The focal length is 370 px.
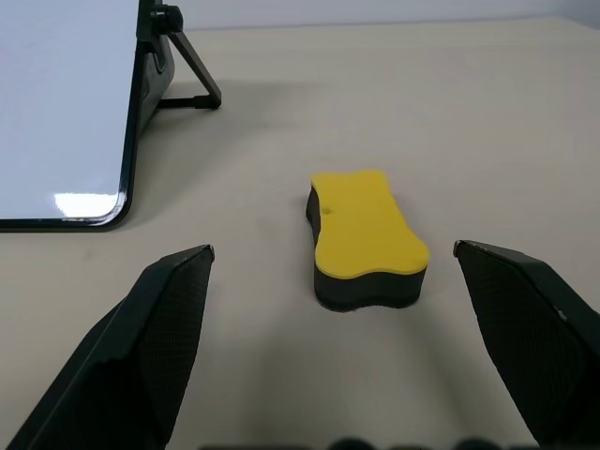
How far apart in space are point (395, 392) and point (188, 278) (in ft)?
0.241

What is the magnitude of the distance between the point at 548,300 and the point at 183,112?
0.864ft

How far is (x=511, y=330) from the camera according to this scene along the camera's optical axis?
0.077 m

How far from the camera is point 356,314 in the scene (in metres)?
0.140

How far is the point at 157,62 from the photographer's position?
230 mm

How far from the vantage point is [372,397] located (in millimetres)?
112

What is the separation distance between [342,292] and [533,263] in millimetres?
66

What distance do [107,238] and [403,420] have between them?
0.491 feet

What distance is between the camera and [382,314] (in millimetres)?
140

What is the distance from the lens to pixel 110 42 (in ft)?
0.643

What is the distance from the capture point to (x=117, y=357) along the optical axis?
58 mm

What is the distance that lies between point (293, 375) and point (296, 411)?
12mm

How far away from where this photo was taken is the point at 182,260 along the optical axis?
0.083 meters

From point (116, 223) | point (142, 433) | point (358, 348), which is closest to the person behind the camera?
point (142, 433)

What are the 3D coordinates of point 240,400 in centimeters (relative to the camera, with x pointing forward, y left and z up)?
(11.1, 1.6, -5.3)

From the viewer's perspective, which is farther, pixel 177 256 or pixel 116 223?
pixel 116 223

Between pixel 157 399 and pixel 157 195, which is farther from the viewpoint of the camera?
pixel 157 195

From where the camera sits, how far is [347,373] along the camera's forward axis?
12.0cm

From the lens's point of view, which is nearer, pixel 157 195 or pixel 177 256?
pixel 177 256

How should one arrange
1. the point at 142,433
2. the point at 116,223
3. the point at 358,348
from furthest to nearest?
the point at 116,223 → the point at 358,348 → the point at 142,433

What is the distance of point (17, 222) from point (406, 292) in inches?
7.11

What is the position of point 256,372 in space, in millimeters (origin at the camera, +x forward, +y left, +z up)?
(120, 13, -48)

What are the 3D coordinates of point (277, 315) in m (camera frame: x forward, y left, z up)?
(0.140, 0.007, -0.034)
